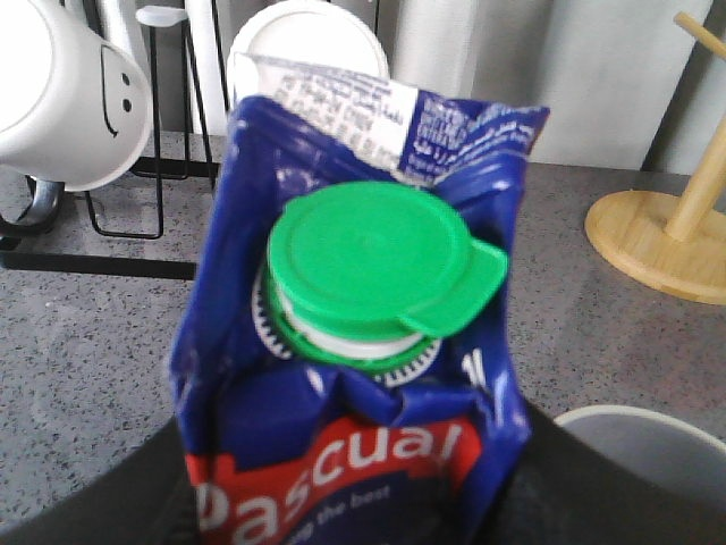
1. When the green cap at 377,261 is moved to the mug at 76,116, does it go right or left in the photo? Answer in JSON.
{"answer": "left"}
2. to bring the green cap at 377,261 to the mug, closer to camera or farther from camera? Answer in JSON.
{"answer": "farther"}
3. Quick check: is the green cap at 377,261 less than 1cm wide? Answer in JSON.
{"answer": false}
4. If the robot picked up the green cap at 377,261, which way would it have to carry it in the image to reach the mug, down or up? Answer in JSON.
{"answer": "up"}
